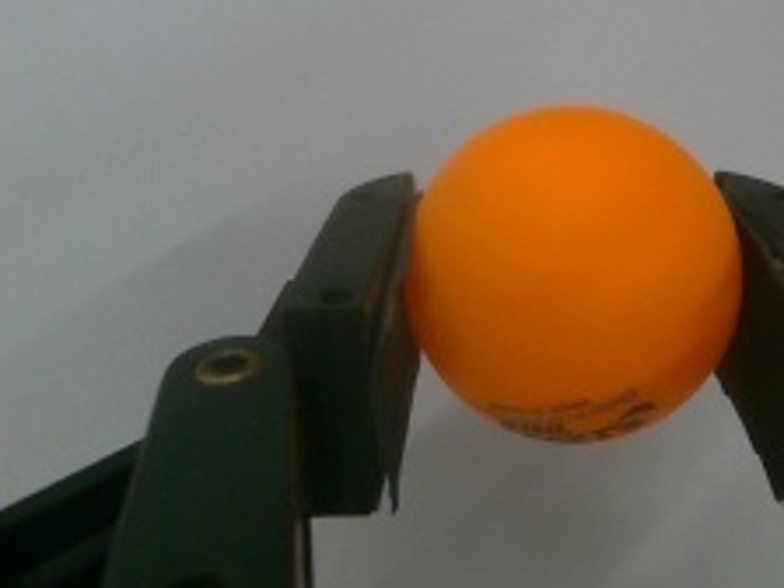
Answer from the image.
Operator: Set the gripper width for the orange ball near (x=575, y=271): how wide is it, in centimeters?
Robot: around 3.3 centimeters
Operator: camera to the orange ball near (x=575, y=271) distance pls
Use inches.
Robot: around 2.6 inches
